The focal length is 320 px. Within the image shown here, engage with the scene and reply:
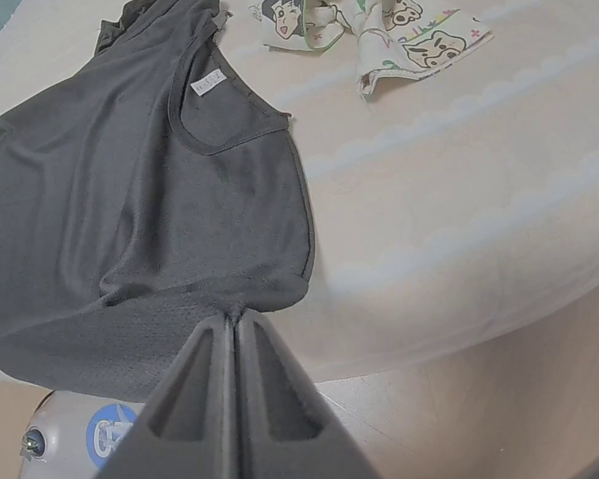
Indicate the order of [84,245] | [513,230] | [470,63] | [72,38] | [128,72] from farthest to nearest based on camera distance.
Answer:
[72,38]
[128,72]
[84,245]
[470,63]
[513,230]

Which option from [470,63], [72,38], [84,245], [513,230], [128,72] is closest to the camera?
[513,230]

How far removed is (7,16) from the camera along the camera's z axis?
104.4cm

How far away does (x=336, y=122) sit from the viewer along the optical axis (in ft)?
0.732

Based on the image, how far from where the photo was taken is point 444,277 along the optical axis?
7.35 inches

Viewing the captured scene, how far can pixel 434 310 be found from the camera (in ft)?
0.630

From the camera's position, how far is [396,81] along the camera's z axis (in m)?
0.221

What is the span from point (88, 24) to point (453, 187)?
62.3 centimetres

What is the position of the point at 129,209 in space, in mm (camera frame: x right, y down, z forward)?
(-132, -19, 227)

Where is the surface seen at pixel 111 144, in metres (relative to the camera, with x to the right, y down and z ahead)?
(-0.184, -0.086, 0.266)

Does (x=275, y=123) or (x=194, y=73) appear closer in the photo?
(x=275, y=123)

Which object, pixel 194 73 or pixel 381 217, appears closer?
pixel 381 217

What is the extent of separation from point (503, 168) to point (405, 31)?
0.141 m

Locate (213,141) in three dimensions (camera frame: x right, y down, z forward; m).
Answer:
(-0.067, -0.075, 0.236)

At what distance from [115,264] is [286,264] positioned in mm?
129

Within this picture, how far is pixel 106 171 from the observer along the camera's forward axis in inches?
10.09

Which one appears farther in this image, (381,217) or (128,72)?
(128,72)

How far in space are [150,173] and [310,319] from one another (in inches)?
6.31

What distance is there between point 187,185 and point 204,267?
66mm

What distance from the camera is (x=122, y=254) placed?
0.711ft

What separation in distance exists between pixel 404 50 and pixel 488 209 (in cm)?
13.7

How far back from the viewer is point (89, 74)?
0.304 metres

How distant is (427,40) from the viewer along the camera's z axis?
0.738 ft
